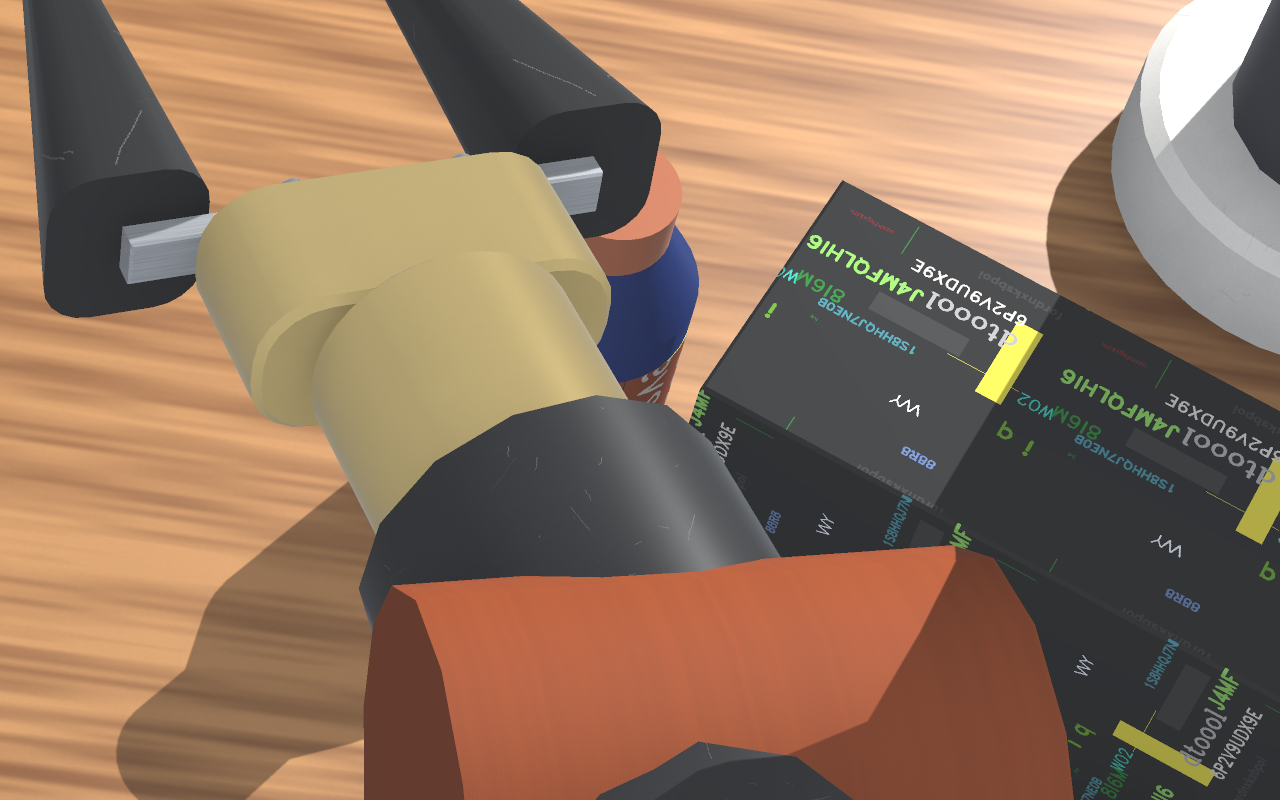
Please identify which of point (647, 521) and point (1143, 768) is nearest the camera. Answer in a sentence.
Between point (647, 521) and point (1143, 768), the one that comes first in depth is point (647, 521).

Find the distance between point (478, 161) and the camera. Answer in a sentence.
Point (478, 161) is at a depth of 70.0 centimeters.

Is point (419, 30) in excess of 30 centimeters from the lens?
Yes.

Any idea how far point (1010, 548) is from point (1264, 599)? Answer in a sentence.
The Euclidean distance from point (1010, 548) to point (1264, 599) measures 5.1 centimeters.

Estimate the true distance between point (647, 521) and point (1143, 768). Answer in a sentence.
The distance of point (647, 521) from point (1143, 768) is about 18.2 centimeters.

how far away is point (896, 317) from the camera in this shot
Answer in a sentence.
Relative to the camera, point (896, 317) sits at a depth of 75.3 centimeters.

